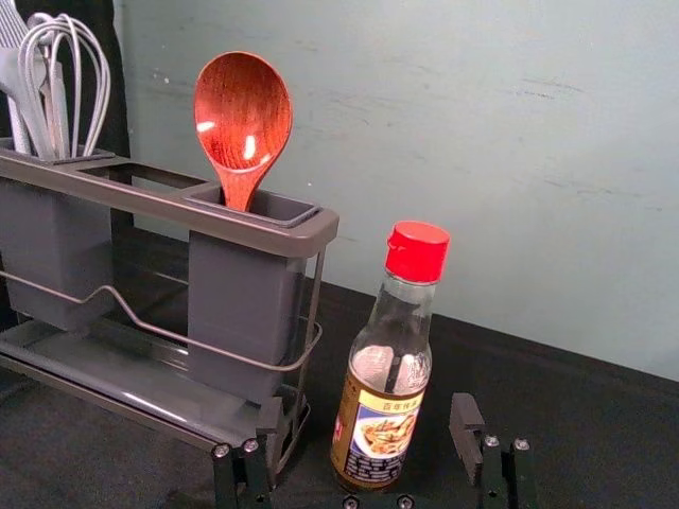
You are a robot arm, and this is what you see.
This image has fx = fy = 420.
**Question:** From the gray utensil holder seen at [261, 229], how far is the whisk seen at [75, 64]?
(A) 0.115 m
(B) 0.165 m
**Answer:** (B)

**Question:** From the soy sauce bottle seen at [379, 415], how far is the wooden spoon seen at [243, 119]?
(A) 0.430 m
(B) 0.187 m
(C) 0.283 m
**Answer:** (B)

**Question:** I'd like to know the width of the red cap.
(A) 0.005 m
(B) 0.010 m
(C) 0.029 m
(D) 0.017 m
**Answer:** (C)

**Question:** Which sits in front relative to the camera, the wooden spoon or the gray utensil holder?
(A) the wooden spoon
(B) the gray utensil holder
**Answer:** (B)

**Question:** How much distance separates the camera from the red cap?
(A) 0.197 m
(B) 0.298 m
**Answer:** (A)

